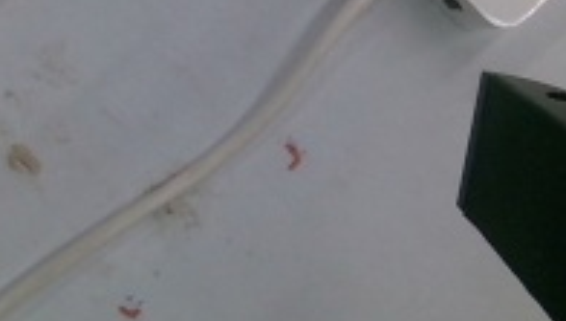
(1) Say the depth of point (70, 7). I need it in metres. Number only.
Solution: 0.244
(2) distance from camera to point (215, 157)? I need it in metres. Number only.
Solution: 0.259
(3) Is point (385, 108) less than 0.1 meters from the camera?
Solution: Nope.
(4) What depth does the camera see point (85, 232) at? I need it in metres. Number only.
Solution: 0.262
